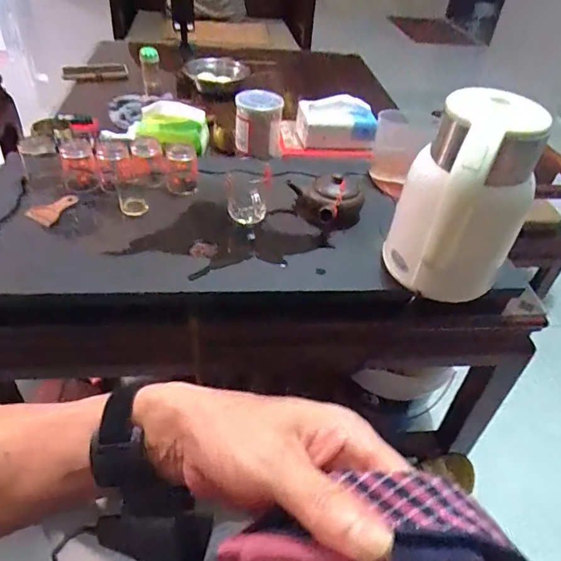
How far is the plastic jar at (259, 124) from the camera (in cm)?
90.4
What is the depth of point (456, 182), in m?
0.526
